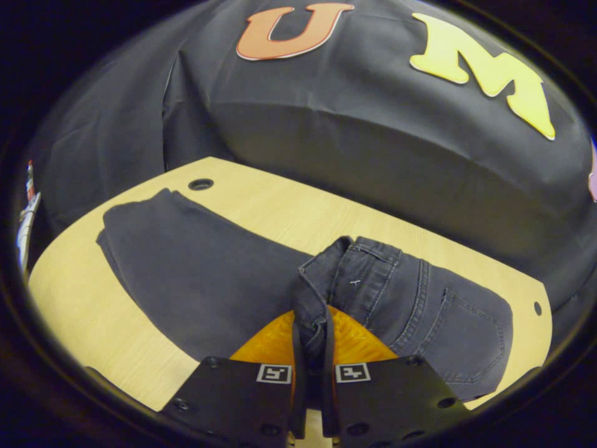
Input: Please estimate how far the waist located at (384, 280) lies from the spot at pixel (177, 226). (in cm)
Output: 26.9
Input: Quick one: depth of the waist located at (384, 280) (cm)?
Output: 18.2
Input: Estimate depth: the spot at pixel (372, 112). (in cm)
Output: 29.8
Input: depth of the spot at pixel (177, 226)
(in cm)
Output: 23.9
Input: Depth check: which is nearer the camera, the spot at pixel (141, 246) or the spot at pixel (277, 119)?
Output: spot at pixel (141, 246)
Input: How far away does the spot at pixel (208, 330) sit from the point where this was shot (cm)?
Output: 13.5
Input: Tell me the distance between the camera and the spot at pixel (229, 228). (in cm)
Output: 25.6
